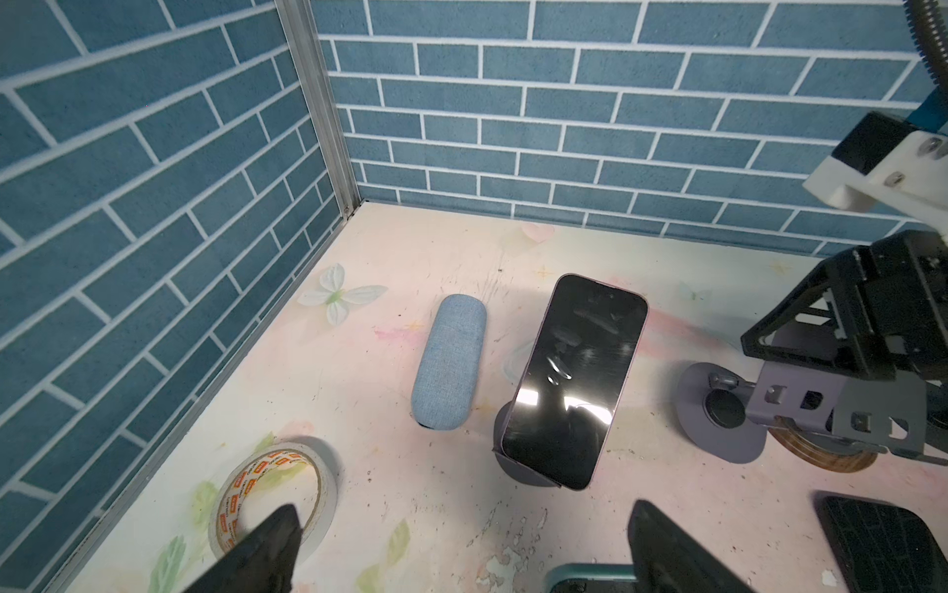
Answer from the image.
Query: Is the tape roll most distant from the right or left edge of the photo?
Result: right
Query: To slide the purple-edged phone horizontally in the image until it touches the tape roll, which way does the purple-edged phone move, right or left?
Result: left
Query: Which of the gripper's sides, right or left, faces away from the purple-edged phone from the wrist camera's view?
Result: left
Query: Suppose the photo is turned upside down. Does the purple-edged phone end up nearer the top than the tape roll?
Result: no
Query: Suppose a haze effect is added that grows stronger toward the top of the picture; which of the tape roll or the purple-edged phone looks hazier?
Result: the purple-edged phone
